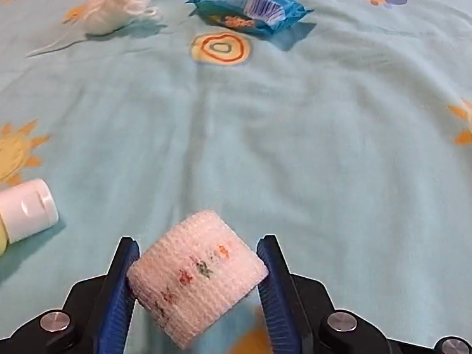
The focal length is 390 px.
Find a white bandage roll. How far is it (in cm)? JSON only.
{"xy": [195, 281], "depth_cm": 9.2}
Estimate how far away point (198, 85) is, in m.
0.238
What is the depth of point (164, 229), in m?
0.163
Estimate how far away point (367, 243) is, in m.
0.141
